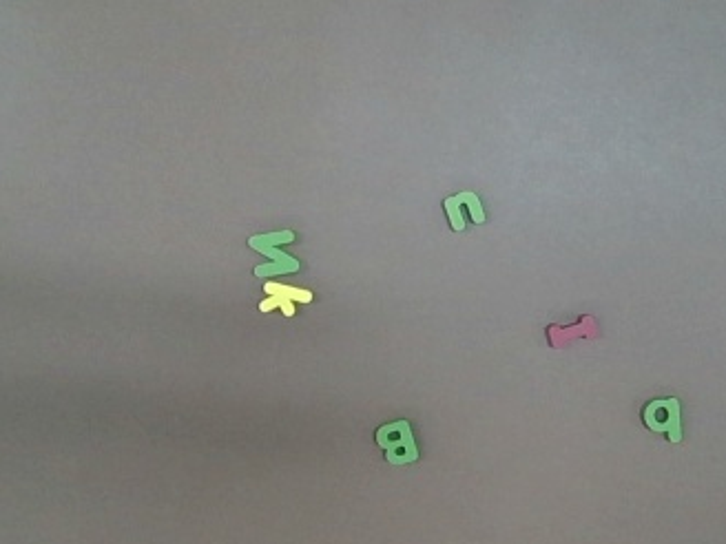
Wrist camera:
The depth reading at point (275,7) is 58.5 cm.
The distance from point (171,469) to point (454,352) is 22.2 cm.
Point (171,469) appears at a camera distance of 61.8 cm.
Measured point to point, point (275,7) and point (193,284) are 19.6 cm apart.
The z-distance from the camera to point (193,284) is 60.5 cm.
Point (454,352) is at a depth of 59.8 cm.
